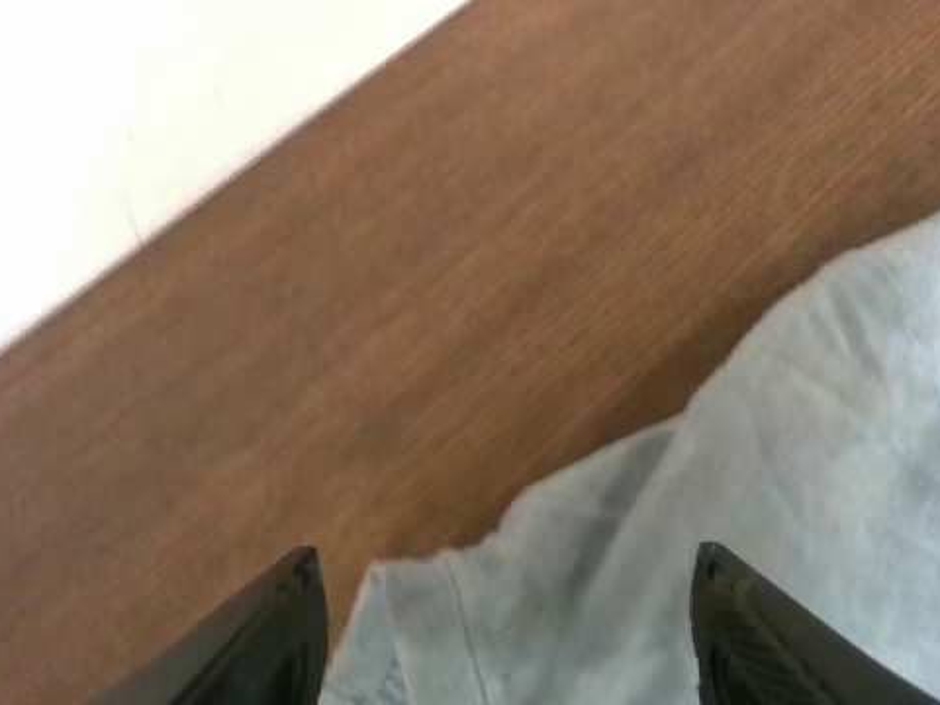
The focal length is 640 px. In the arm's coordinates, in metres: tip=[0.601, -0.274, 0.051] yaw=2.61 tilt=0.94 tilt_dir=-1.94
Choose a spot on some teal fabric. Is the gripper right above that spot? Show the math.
Teal fabric: pixel (895, 453)
Where the gripper would land: (553, 607)
Offset right in the image: about 0.074 m
Offset up in the image: about 0.030 m
Image right, in the arm's axes = (cos(yaw), sin(yaw)) = (cos(2.61), sin(2.61)) = (-0.862, 0.507)
Image up, in the arm's axes = (-sin(yaw), cos(yaw)) = (-0.507, -0.862)
Move = offset right * image right + offset up * image up = 0.074 * (-0.862, 0.507) + 0.030 * (-0.507, -0.862) = (-0.079, 0.012) m
Target = tip + move = (0.601, -0.274) + (-0.079, 0.012) = (0.522, -0.262) m
Distance to move = sqrt((-0.079)^2 + 0.012^2) = 0.080 m
Lined up (within 0.02 m)? 0.080 >= 0.02, so no
